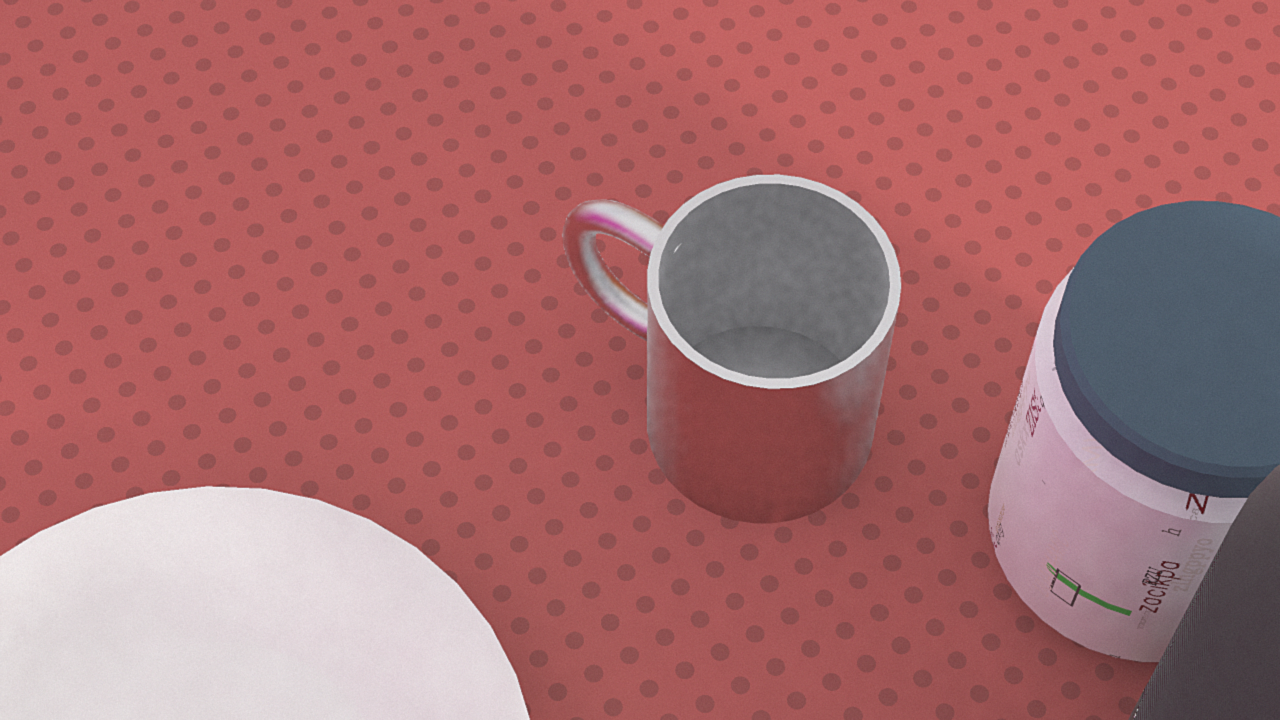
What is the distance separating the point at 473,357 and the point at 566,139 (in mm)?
88

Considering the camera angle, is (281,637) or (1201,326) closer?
(1201,326)

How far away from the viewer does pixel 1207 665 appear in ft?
1.281

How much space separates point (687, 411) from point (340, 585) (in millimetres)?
112

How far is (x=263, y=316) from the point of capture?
0.691 meters

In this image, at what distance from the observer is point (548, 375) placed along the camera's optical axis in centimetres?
68.0

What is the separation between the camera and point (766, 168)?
0.720m

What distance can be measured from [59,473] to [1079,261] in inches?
12.25

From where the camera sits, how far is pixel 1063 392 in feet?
1.832

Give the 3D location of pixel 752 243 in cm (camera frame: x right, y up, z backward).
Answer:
(3.3, 3.4, -64.3)

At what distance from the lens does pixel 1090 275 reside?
561 millimetres

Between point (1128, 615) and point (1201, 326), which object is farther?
point (1128, 615)

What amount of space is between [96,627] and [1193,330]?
1.038 feet

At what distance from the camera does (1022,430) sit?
0.591m

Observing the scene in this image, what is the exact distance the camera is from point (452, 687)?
61.1 centimetres

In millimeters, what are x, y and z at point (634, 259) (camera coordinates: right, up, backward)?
(-2, 32, -702)

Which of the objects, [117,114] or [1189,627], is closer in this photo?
[1189,627]
